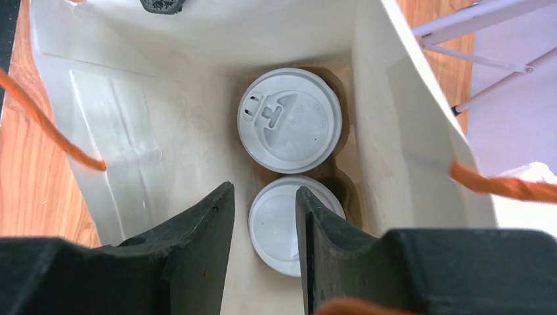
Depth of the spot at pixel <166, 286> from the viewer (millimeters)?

60 millimeters

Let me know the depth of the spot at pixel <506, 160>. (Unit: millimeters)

511 millimeters

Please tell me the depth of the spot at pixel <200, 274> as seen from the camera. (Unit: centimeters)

8.5 centimeters

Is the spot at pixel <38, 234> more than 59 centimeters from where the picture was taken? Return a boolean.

false

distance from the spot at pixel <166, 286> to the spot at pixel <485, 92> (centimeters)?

56.3 centimeters

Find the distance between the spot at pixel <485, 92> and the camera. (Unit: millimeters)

462 millimeters

